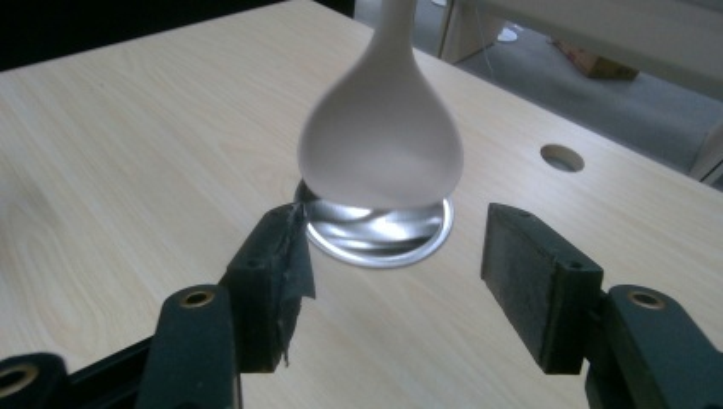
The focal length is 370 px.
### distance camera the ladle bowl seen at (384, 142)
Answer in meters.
0.228 metres

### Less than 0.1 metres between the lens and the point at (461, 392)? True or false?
False

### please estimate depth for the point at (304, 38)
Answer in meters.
0.568 metres

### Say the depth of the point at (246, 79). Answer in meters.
0.475 metres

